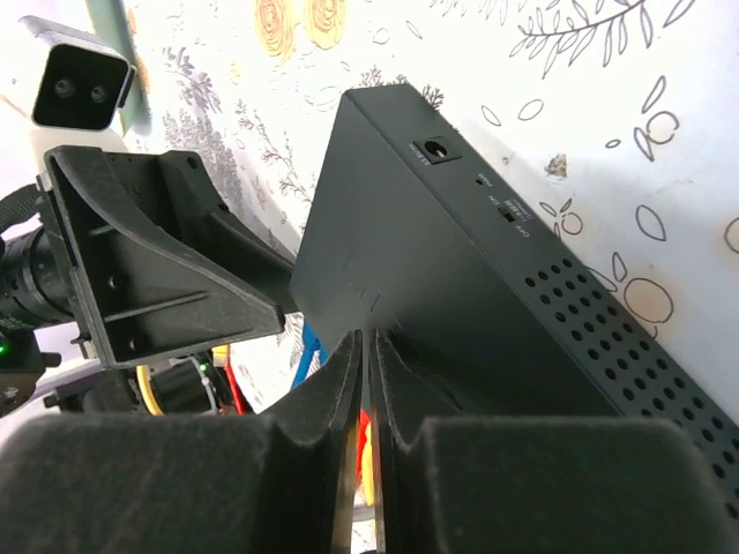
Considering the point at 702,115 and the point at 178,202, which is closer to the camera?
the point at 702,115

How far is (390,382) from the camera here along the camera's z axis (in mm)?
96

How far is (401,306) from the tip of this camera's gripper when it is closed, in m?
0.022

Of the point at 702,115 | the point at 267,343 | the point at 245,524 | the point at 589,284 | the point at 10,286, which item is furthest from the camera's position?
the point at 267,343

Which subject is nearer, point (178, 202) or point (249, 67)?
point (249, 67)

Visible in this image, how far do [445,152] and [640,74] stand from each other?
0.157 ft

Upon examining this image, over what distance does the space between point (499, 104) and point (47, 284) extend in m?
0.233

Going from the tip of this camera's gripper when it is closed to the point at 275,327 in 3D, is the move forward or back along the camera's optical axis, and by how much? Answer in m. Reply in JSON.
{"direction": "forward", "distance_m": 0.045}

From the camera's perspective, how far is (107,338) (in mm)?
200

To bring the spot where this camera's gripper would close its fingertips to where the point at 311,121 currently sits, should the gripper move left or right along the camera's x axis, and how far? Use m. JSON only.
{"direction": "left", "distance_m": 0.023}

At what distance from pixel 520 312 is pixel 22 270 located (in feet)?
0.831

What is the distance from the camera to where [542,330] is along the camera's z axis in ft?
0.317

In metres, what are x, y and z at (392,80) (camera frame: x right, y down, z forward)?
(0.007, -0.065, 0.145)

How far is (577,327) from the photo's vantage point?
9.8cm

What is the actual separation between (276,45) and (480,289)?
15.0 centimetres

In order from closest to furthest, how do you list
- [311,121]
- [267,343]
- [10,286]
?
[311,121] → [10,286] → [267,343]

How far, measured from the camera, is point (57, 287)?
22.8 centimetres

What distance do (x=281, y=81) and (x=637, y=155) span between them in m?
0.154

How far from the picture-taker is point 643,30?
8.7 centimetres

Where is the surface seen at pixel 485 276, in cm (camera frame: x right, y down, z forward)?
(2.7, -0.1, 10.4)

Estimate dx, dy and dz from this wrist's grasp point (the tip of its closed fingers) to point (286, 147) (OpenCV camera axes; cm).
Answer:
(-3.8, -8.3, 6.4)

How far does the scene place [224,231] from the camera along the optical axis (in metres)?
0.236

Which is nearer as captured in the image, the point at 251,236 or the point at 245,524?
the point at 245,524

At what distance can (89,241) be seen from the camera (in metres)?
0.197

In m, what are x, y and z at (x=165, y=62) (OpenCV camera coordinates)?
(-0.144, -0.154, 0.316)

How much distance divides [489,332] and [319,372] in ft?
0.135

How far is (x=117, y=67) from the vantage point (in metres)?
0.224
